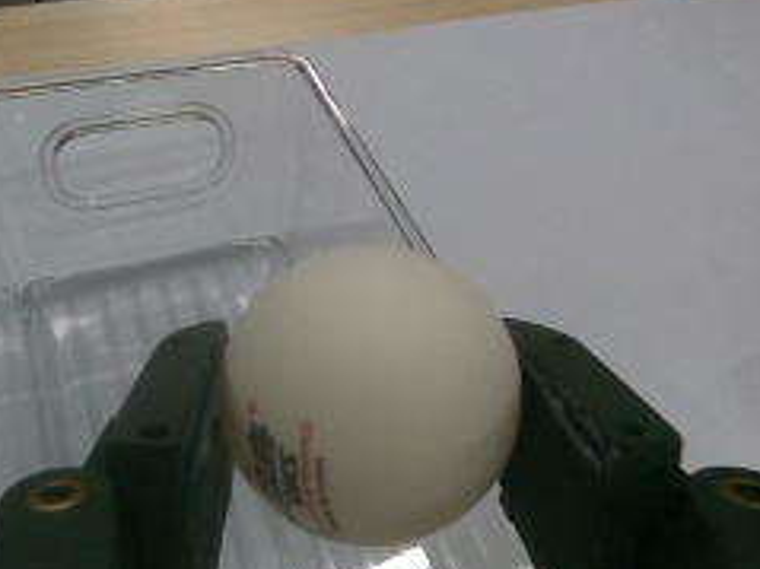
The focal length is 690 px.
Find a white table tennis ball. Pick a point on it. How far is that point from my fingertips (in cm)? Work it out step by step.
Where the fingertips would meet: at (355, 379), depth ≈ 11.4 cm
White table tennis ball: at (373, 370), depth ≈ 6.6 cm
Ahead = object depth - fingertip depth = 6.6 - 11.4 = -4.8 cm
Right of the fingertips ≈ -0.2 cm
Down from the fingertips ≈ -0.4 cm
Distance = √(ahead² + right² + down²) = √((-4.8)² + (-0.2)² + (-0.4)²) = 4.8 cm
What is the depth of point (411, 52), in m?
0.332
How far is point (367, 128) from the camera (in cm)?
29.6
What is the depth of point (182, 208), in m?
0.230
